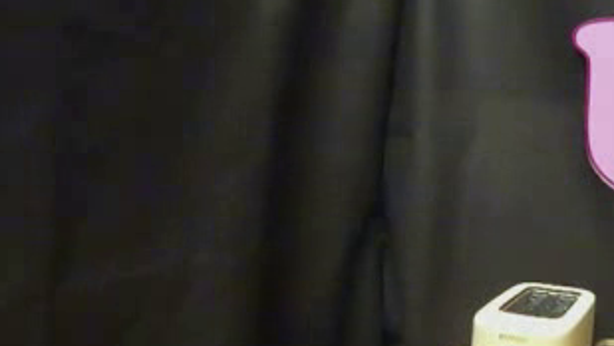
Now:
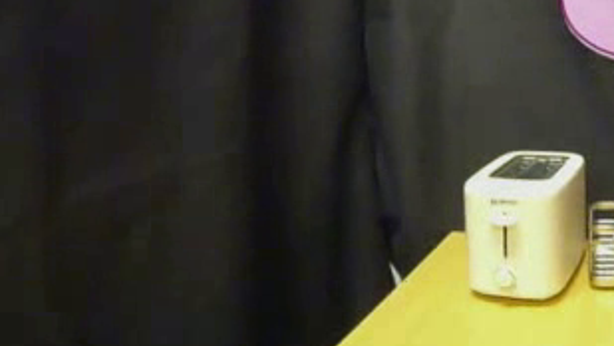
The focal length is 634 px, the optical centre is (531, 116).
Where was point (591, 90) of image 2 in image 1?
[609, 231]
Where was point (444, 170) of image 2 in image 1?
[453, 293]
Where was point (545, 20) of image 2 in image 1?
[569, 155]
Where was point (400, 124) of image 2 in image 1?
[412, 246]
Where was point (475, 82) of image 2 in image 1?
[493, 211]
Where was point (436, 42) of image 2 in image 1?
[456, 161]
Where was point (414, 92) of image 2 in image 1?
[428, 209]
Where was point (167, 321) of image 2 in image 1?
out of view
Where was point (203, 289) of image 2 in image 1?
out of view
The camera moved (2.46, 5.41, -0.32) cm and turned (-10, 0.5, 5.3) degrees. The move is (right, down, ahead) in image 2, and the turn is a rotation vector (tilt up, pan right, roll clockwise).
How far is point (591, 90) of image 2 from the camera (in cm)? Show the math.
Match in image 1: (609, 231)
Lens distortion: too large to triangulate
Depth: about 97.8 cm
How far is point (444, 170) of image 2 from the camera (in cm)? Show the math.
Match in image 1: (453, 293)
Lens distortion: too large to triangulate
Depth: about 108.2 cm
